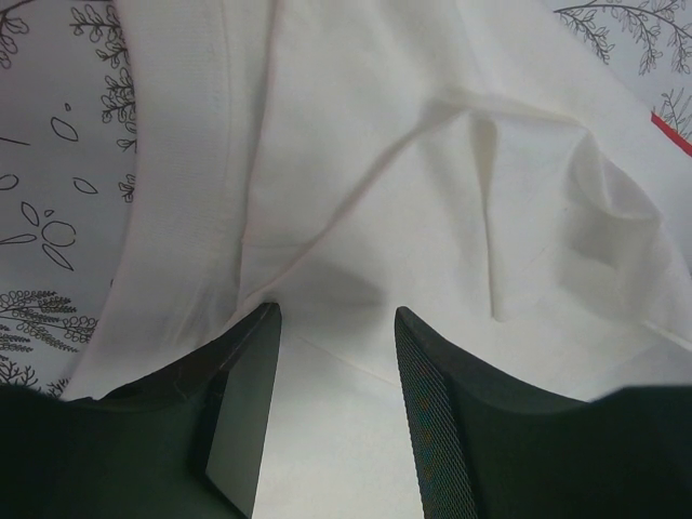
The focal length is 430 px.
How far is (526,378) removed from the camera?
0.211 metres

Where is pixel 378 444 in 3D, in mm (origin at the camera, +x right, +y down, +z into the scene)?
(20, 86, 199)

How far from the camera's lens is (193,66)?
112 mm

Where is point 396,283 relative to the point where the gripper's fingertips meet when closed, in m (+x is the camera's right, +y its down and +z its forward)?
(0.024, -0.010, 0.012)

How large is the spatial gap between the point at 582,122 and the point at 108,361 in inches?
7.50

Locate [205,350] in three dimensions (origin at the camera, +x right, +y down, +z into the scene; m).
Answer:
(-0.031, 0.021, 0.100)

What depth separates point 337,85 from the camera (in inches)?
5.03

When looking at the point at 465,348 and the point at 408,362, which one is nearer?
the point at 408,362

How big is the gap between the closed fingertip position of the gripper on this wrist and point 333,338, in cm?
1.8

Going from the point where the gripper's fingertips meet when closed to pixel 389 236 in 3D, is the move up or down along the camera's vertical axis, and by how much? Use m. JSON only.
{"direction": "up", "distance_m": 0.028}

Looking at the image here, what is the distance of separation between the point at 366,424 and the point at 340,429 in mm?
12

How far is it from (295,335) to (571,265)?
0.125 meters

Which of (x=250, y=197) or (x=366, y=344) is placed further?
(x=366, y=344)

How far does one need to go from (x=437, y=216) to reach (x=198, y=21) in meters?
0.098

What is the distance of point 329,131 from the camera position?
0.132m

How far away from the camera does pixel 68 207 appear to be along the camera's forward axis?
11.6cm

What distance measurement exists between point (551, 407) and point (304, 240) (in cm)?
9.7

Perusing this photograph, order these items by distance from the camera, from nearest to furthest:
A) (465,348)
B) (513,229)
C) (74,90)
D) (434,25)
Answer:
(74,90), (434,25), (513,229), (465,348)

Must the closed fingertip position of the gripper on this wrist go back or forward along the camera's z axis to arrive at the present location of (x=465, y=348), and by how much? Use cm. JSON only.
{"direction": "forward", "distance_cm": 4.1}

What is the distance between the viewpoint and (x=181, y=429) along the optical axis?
6.1 cm

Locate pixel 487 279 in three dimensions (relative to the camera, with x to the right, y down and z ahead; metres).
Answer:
(0.062, 0.007, 0.176)

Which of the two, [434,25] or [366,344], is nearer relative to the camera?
[434,25]

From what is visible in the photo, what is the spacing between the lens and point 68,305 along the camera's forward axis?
0.128 metres

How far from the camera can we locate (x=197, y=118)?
0.387ft

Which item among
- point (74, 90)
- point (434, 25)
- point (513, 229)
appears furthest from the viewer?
point (513, 229)

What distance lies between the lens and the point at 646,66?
167 millimetres

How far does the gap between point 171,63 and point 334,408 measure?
0.140m
